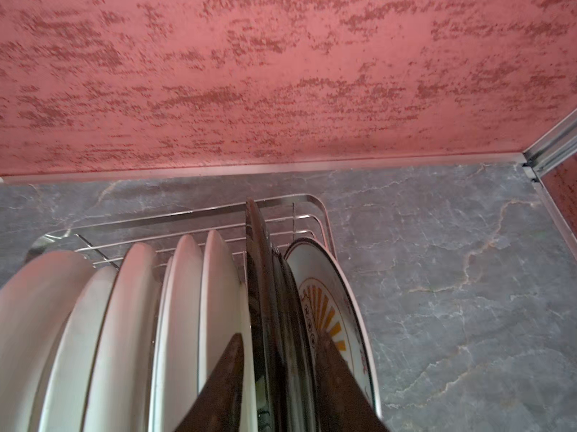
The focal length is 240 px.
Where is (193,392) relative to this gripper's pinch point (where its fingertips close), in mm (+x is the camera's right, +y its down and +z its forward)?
(-38, 28, 17)

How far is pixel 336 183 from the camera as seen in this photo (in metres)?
0.396

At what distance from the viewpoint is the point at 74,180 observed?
0.405m

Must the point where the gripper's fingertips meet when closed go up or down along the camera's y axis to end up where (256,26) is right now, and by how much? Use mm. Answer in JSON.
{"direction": "up", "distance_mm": 229}

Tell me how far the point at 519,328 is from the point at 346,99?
336mm

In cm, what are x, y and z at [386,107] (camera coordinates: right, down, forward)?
(13.4, -14.2, 34.0)

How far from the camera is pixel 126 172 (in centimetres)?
40.9

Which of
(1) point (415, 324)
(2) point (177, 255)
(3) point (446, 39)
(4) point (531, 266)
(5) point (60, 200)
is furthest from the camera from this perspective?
(5) point (60, 200)

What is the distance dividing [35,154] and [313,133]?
47.2 centimetres

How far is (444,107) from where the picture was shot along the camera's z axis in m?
0.349

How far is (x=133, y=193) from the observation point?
1.287ft

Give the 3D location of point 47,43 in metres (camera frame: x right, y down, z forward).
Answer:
(-0.256, -0.172, 0.240)

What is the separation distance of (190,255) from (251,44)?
0.221 meters

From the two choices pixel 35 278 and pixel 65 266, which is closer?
pixel 35 278

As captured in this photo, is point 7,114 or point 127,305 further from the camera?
point 7,114

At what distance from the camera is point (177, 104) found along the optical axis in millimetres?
315

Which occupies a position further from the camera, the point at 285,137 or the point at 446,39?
the point at 285,137

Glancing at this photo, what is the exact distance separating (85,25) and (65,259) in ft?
0.715

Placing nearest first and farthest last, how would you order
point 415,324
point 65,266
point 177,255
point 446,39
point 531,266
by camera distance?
point 177,255 < point 65,266 < point 446,39 < point 415,324 < point 531,266

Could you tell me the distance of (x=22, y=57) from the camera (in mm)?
251

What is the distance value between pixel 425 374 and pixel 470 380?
4.8 cm

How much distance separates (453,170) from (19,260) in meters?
0.683

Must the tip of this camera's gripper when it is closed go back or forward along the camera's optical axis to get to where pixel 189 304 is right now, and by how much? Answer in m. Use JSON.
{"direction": "forward", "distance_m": 0.037}

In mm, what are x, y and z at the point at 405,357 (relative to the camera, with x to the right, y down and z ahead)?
(135, 154, 294)

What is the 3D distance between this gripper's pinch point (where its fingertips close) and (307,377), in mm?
26

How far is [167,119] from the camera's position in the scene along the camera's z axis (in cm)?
33.7

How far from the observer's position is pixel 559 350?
298 mm
